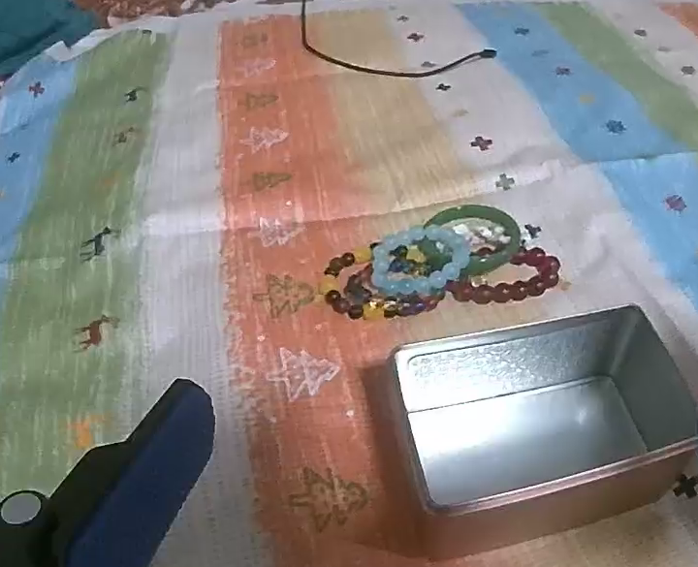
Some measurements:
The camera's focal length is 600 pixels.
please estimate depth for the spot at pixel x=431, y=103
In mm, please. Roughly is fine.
Estimated at 560 mm.

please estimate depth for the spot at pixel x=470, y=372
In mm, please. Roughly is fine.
Estimated at 313 mm.

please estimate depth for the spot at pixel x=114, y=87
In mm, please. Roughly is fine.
Estimated at 609 mm.

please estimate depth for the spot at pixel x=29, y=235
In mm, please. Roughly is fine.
Estimated at 454 mm.

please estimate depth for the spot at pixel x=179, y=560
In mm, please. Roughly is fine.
Estimated at 273 mm.

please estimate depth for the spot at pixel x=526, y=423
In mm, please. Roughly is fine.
Estimated at 319 mm.

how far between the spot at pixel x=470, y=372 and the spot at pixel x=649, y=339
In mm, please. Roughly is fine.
~98 mm

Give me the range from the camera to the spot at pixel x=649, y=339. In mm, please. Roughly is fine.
Approximately 287 mm.

